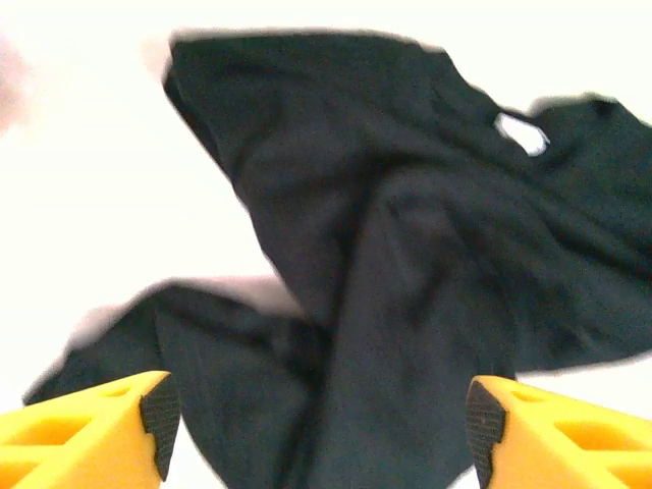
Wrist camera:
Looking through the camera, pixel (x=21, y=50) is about 24 cm away.
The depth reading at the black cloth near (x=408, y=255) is 25 cm.
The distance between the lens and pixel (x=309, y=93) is 25 cm.
